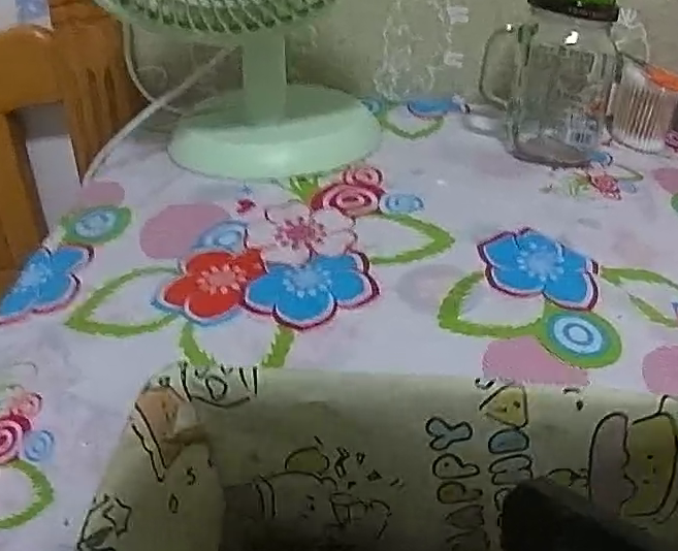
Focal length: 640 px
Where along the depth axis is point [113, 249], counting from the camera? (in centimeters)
38.9

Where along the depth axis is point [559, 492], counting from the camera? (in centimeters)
9.5

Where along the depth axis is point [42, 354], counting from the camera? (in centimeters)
30.8

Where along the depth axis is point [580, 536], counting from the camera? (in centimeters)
8.3

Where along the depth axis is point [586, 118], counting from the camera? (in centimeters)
46.9

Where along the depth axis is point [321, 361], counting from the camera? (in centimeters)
30.1

